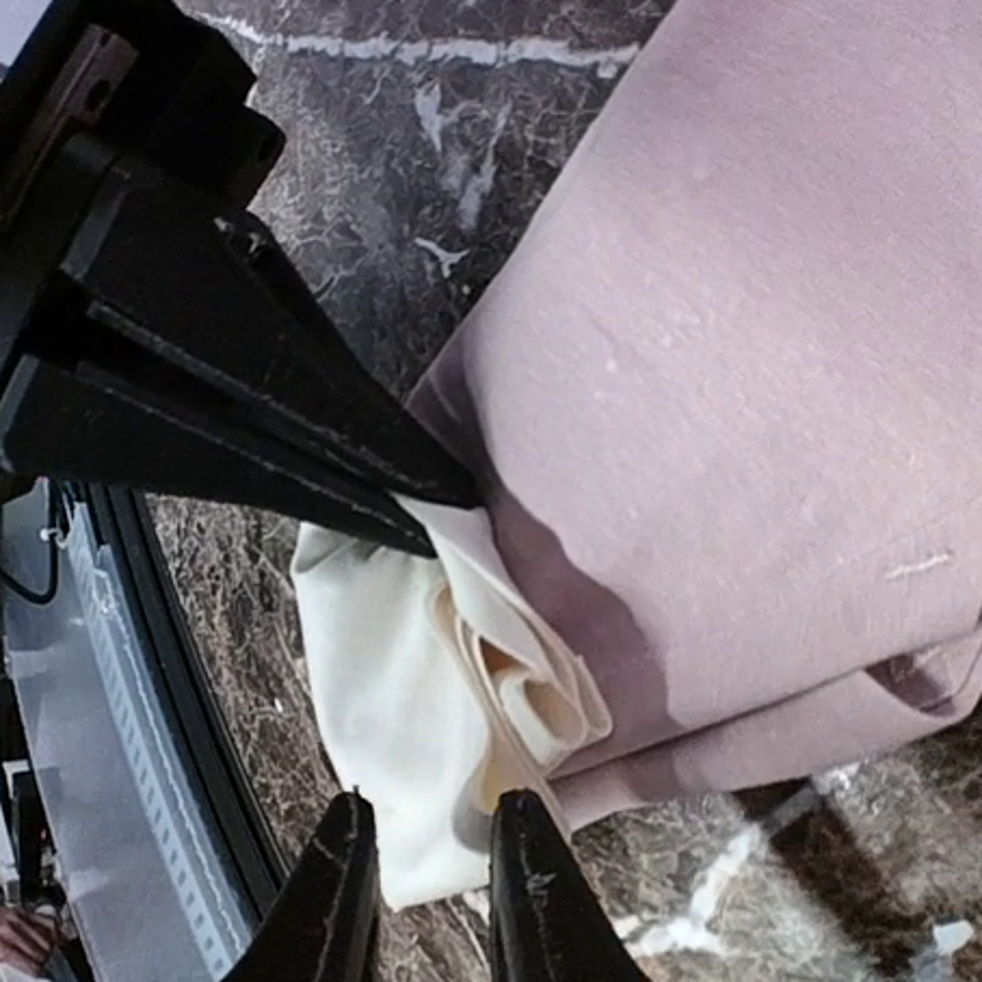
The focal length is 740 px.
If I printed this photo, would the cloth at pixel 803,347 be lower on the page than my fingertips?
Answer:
No.
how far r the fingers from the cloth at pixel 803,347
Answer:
8.4 centimeters.
